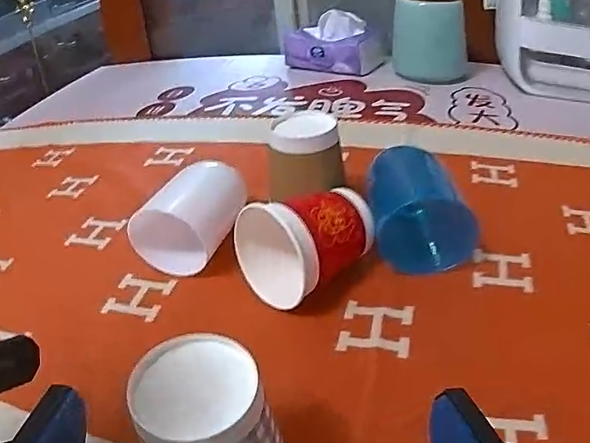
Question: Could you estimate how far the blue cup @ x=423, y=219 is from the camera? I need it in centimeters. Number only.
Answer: 34.5

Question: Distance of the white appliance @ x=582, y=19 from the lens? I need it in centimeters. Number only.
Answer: 53.9

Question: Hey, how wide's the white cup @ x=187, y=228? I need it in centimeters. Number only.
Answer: 6.6

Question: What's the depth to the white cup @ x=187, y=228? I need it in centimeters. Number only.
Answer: 36.8

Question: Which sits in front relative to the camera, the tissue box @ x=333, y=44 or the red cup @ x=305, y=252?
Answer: red cup

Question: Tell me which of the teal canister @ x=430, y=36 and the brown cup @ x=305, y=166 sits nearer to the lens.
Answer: brown cup

